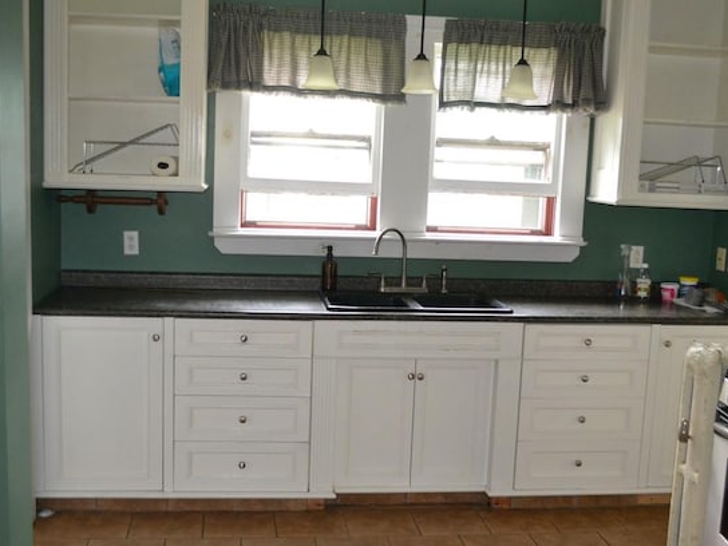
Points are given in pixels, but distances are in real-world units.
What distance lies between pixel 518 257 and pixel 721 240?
96cm

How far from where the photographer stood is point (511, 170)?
13.4ft

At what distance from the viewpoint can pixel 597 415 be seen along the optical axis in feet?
12.0

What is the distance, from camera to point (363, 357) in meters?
3.49

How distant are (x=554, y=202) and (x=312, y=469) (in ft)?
5.49

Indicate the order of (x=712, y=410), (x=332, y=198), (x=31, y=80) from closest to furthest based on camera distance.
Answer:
1. (x=712, y=410)
2. (x=31, y=80)
3. (x=332, y=198)

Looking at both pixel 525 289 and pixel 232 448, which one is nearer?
pixel 232 448

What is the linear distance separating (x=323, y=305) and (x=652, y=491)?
5.25 ft

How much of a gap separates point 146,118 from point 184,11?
48cm

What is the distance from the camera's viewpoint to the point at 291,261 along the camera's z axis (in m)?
3.98

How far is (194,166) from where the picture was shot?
355cm

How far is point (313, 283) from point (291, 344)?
600 millimetres

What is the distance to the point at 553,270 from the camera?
4171mm

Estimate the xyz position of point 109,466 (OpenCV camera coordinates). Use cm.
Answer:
(-100, 76, 344)

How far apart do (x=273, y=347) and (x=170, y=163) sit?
2.83 ft

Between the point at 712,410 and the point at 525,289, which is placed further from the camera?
the point at 525,289

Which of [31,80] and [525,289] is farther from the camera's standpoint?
[525,289]

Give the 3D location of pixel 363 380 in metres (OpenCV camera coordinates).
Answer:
(0.00, 0.43, 3.52)

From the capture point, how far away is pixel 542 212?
419 cm

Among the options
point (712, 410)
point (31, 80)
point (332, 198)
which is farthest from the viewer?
point (332, 198)

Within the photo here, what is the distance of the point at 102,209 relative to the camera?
3.85 meters

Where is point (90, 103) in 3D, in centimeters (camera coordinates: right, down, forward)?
(-112, -70, 359)

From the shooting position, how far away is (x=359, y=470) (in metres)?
3.58
